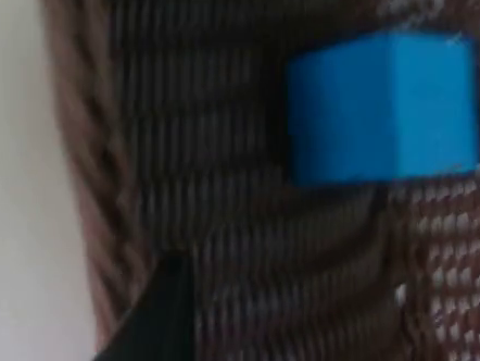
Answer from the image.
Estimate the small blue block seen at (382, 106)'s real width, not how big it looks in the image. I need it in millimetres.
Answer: 70 millimetres
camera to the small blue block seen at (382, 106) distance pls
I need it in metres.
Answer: 0.23 metres
